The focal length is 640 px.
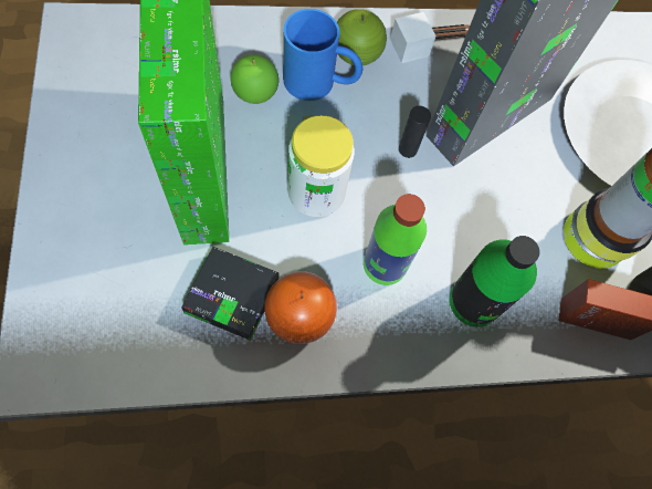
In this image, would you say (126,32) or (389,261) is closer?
(389,261)

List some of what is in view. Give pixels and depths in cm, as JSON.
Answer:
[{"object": "box", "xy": [230, 293], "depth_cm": 72.1}, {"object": "cylinder", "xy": [414, 131], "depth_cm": 77.1}]

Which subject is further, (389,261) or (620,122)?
(620,122)

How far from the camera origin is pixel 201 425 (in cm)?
133.1

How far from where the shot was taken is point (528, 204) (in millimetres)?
819

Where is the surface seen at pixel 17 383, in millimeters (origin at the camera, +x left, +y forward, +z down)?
(326, 698, 147)

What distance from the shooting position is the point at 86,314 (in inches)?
28.71

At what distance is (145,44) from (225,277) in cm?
27.7

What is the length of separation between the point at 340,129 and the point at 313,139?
0.03 metres

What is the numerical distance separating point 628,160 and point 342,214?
1.320ft

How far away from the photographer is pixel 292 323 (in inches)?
26.53

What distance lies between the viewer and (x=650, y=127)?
2.862 ft

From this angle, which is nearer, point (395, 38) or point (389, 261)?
point (389, 261)

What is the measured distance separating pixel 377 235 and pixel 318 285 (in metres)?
0.08

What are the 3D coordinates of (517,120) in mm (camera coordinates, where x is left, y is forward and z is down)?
(-260, 851, -168)

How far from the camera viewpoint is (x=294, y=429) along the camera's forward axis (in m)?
1.34

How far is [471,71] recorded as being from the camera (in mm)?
686

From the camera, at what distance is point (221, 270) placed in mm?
731
